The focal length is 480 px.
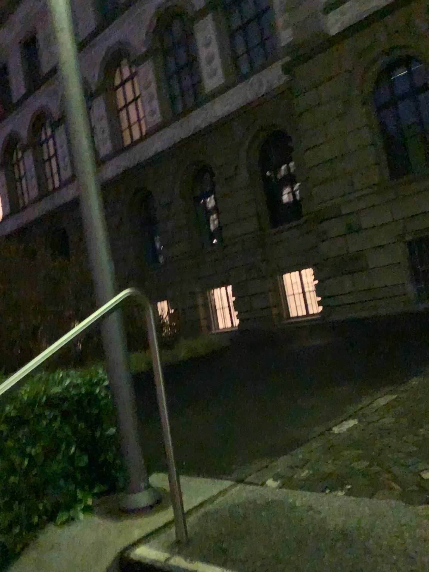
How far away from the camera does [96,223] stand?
234cm

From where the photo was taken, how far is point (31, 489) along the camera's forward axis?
2246 mm

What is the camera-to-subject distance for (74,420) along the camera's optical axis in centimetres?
251

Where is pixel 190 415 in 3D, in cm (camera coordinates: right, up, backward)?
(-21, -123, -432)

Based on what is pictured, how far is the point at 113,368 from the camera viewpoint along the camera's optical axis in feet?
7.56

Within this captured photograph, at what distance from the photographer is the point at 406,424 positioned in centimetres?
271

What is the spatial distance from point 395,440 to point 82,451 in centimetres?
164

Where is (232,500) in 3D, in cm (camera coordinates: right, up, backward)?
(8, -99, -214)

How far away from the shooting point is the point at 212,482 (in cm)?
241

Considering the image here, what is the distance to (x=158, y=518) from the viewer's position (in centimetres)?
209

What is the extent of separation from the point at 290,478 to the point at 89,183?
1718 millimetres

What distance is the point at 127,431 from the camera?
234cm

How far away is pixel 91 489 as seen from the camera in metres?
2.47

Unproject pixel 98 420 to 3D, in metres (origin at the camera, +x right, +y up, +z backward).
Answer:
(-0.62, -0.76, -2.58)

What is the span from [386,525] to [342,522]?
16cm

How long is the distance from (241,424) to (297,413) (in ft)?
1.40
